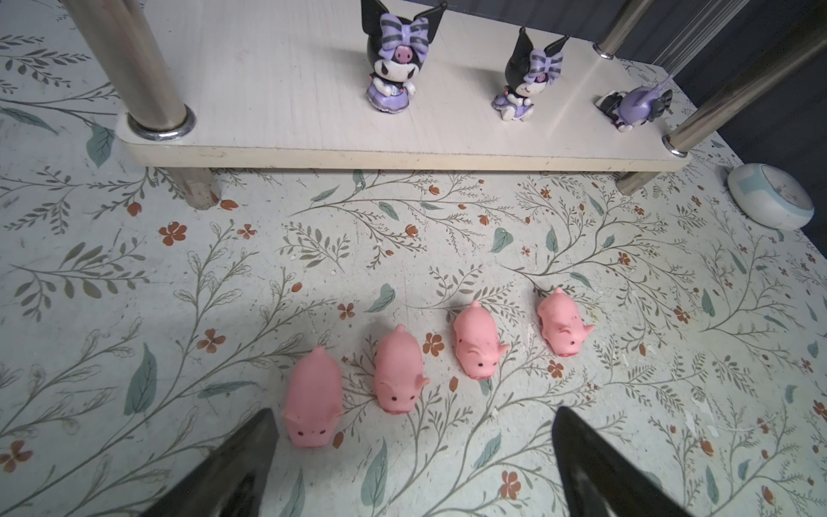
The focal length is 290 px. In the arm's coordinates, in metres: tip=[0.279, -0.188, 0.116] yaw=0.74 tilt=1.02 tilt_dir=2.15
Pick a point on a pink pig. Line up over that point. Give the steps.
Pink pig: at (311, 412)
Spot straight below the gripper: (369, 434)
Error right in the image ≈ -0.035 m
Error up in the image ≈ 0.009 m
Image right, in the arm's axes = (cos(yaw), sin(yaw)) = (cos(0.74), sin(0.74)) = (0.738, 0.674)
Image up, in the arm's axes = (-sin(yaw), cos(yaw)) = (-0.674, 0.738)
Move = error right × image right + error up × image up = -0.035 × (0.738, 0.674) + 0.009 × (-0.674, 0.738) = (-0.032, -0.017) m
Target = tip + move = (0.279, -0.188) + (-0.032, -0.017) = (0.247, -0.205) m
Distance to move = √((-0.032)² + (-0.017)²) = 0.036 m
Lined up already (within 0.02 m)? 0.036 ≥ 0.02, so no
